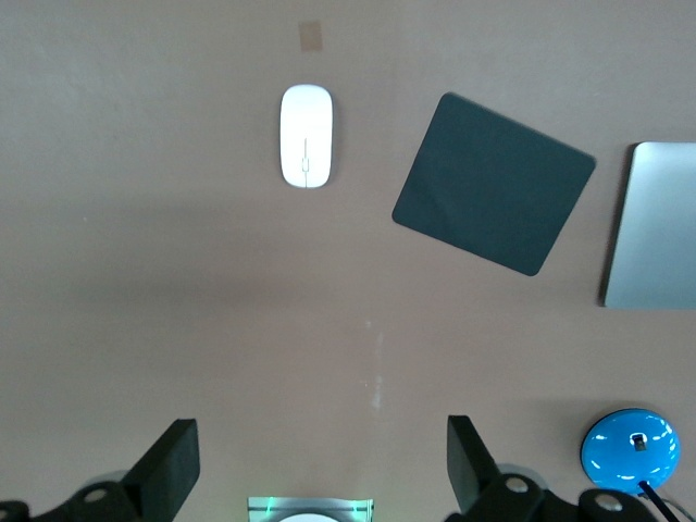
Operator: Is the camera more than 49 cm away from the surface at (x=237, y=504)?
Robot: yep
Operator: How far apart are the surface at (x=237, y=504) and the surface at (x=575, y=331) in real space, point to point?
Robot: 56.5 cm
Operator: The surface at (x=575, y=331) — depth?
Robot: 56.9 cm
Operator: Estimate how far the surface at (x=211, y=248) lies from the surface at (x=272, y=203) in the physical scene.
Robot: 9.7 cm
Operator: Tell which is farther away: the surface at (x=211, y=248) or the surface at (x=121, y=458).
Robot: the surface at (x=121, y=458)
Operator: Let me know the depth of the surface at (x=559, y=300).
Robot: 55.6 cm
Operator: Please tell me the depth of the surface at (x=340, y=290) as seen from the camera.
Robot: 54.9 cm
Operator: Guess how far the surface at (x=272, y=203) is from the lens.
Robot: 51.6 cm
